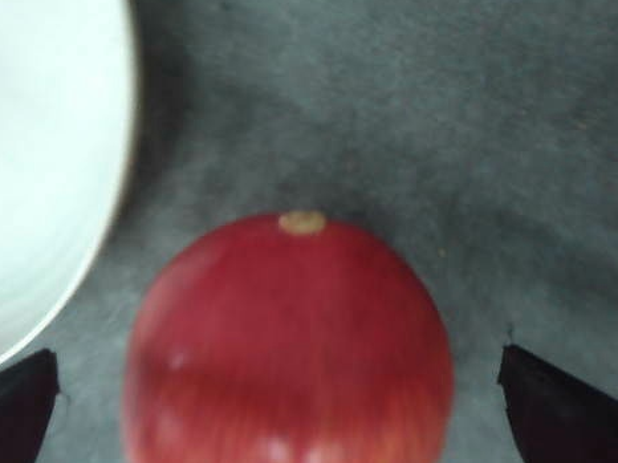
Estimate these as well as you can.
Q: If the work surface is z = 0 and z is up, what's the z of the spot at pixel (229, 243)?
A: 5.0 cm
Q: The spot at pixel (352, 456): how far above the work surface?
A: 8.0 cm
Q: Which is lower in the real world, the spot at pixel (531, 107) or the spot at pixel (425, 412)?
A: The spot at pixel (531, 107)
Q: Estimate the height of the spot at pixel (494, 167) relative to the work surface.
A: 0.0 cm
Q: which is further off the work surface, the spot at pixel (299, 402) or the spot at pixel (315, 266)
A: The spot at pixel (299, 402)
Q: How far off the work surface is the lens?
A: 17.6 cm
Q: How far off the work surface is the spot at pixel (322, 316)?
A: 6.6 cm
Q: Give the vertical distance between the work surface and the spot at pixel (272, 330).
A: 7.2 cm
